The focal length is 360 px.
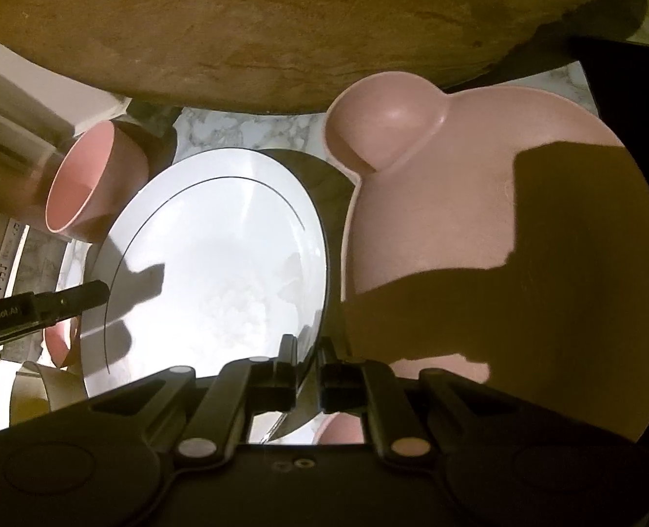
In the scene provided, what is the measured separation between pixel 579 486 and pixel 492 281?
0.450 ft

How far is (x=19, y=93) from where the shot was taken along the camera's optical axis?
9.05 inches

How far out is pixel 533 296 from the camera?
15.7 cm

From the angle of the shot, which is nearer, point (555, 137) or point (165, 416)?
point (165, 416)

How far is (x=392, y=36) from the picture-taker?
0.532ft

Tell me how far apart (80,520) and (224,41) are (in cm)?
21.8

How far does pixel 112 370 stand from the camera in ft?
0.676

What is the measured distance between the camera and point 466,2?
5.10 inches

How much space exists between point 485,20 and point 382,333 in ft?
0.536

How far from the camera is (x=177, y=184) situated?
8.44 inches

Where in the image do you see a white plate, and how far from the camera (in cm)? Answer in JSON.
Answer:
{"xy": [215, 268], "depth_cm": 20.6}

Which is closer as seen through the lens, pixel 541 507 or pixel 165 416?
pixel 541 507

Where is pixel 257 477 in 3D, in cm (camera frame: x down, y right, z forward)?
(3.4, -1.0, 5.1)

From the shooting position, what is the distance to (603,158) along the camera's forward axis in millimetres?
135

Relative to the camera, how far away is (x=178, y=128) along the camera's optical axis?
0.303m

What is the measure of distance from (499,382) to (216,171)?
19.0cm

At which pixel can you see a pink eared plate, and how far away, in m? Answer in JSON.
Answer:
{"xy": [483, 230], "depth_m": 0.176}

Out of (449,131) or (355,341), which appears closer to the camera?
(355,341)

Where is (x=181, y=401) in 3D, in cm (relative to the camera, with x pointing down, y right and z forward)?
(3.2, -3.3, 7.6)
